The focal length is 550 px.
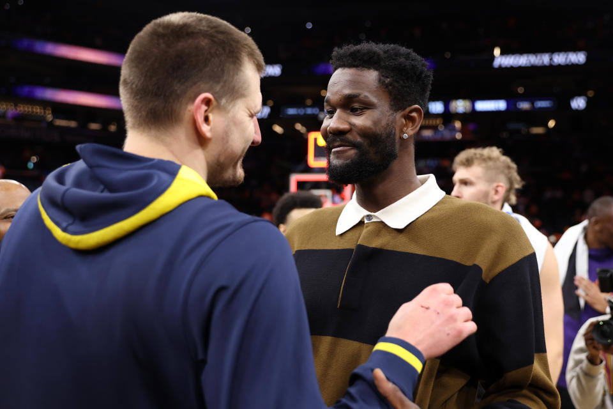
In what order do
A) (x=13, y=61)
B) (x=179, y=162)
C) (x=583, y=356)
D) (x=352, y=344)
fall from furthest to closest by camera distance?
(x=13, y=61)
(x=583, y=356)
(x=352, y=344)
(x=179, y=162)

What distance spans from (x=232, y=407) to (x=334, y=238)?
97cm

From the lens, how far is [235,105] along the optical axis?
3.70 ft

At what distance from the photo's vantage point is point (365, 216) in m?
1.74

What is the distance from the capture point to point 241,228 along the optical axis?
2.97ft

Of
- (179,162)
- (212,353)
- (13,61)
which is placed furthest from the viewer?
(13,61)

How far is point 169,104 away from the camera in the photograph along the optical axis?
107 centimetres

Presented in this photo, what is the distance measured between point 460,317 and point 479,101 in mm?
20170

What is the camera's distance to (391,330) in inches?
43.1

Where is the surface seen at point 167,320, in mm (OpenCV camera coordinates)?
(-220, 183, 864)

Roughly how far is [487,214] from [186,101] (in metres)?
0.96

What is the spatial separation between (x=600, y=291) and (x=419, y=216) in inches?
97.7

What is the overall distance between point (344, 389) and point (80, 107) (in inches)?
901

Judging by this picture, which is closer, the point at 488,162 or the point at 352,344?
the point at 352,344

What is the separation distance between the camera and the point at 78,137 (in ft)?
67.1

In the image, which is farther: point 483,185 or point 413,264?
point 483,185

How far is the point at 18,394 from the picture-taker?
3.23 ft

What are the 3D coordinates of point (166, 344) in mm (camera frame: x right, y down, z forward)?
(-224, 223, 872)

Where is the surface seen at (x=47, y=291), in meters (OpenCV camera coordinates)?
(-0.46, 0.16, 0.97)

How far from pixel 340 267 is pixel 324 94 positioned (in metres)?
21.0

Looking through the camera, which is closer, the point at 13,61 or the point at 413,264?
the point at 413,264

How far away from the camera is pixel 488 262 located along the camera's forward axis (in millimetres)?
1493

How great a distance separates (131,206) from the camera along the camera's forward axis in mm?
930
